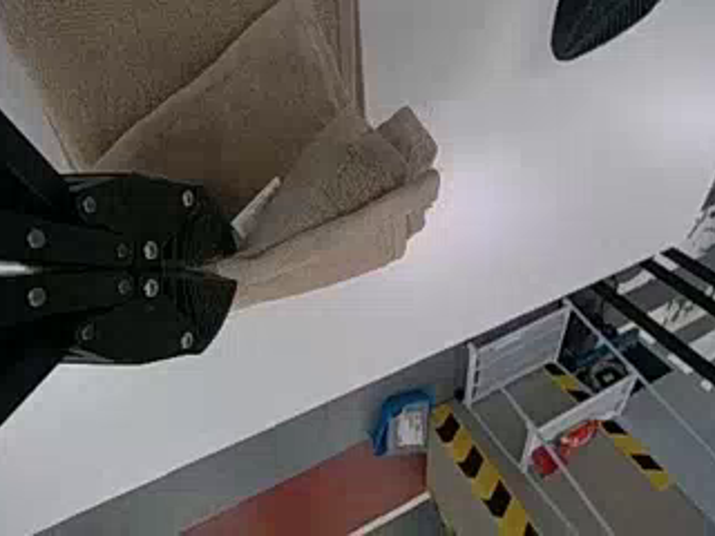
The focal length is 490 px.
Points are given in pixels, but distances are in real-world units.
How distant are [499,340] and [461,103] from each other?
1801mm

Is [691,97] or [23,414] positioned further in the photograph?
[691,97]

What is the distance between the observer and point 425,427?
2.070 m

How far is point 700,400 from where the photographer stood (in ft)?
7.141

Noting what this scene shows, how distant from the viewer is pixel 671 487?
188.3 cm

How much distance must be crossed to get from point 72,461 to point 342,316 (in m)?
0.246

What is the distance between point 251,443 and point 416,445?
0.706m

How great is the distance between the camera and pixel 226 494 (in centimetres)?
195.1

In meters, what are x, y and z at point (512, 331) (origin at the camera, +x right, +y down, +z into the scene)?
(0.674, 0.276, 2.054)

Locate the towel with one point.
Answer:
(331, 224)

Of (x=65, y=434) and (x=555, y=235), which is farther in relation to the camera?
(x=555, y=235)

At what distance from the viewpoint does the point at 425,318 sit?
0.497 meters

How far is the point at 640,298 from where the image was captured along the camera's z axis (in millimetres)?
2587

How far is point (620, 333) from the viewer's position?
253.7 centimetres

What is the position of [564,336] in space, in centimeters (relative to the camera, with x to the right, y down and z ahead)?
(104.2, 34.4, 236.3)

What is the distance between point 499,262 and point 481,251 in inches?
1.33

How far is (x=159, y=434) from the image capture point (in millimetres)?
430

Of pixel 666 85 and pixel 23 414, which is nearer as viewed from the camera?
pixel 23 414
